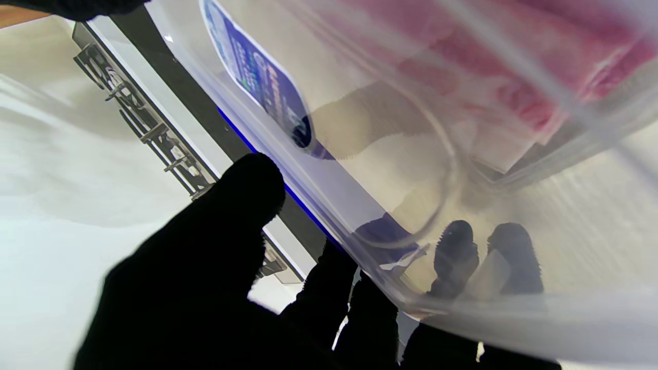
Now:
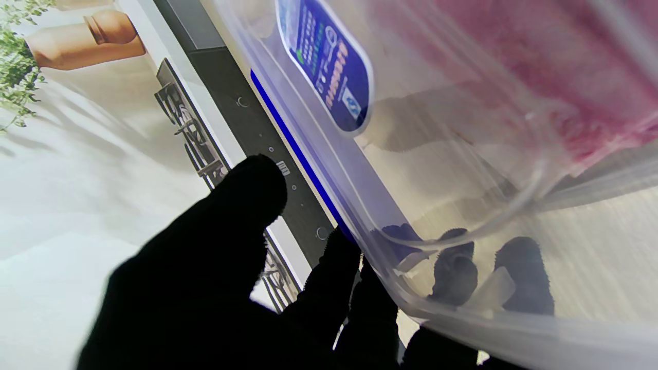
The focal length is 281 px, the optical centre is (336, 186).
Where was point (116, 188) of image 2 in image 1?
[46, 165]
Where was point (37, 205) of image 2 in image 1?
out of view
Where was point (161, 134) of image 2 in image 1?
[90, 102]
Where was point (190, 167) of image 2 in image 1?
[131, 134]
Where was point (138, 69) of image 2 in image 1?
[48, 32]
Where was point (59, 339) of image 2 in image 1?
[12, 332]
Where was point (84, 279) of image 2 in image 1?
[28, 266]
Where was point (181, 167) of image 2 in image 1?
[120, 135]
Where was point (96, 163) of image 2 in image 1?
[18, 141]
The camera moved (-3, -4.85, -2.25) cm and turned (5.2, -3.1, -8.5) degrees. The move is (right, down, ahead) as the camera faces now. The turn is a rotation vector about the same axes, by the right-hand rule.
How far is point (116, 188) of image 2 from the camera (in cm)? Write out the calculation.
Match in image 1: (46, 165)
Lens distortion: small
With the camera's turn undone = (46, 165) rotated by (-5.2, 3.1, 8.5) degrees = (82, 152)
Parallax in y = 152 − 188 = -36 px
Pixels from centre = 152 − 186 = -34 px
Depth = (focal length × move down − pixels from centre × move ahead) ÷ parallax = (281 × (-4.85) − (-34) × (-2.25)) ÷ (-36) = (-1362.85 − 76.5) ÷ (-36) = -1439.35 ÷ (-36) = 40.0 cm
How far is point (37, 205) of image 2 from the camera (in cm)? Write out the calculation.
Match in image 1: out of view, so can't triangulate
Depth by eye ≈ 35.7 cm
